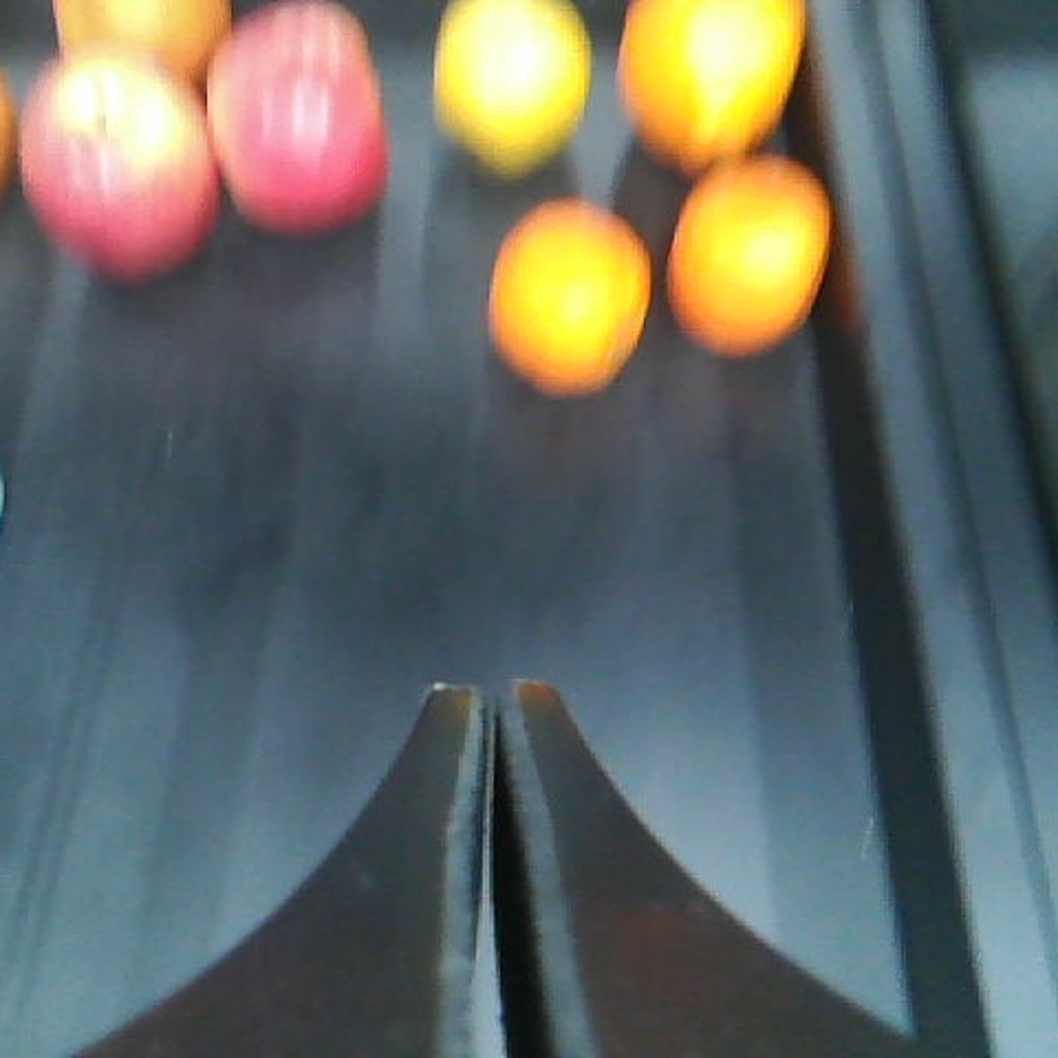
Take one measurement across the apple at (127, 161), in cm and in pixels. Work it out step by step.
True size ≈ 9.0 cm
Endpoints: (25, 187), (207, 142)
Apparent size = √((207 − 25)² + (187 − 142)²) = 187 px
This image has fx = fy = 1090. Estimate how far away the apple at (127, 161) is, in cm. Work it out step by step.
Distance = focal length × true size ÷ apparent size = 1090 × 9.0 ÷ 187 = 52.5 cm
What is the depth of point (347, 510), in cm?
51.3
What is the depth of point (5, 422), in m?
0.542
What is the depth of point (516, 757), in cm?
10.0
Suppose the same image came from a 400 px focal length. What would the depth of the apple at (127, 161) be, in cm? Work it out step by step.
Distance = focal length × true size ÷ apparent size = 400 × 9.0 ÷ 187 = 19.3 cm
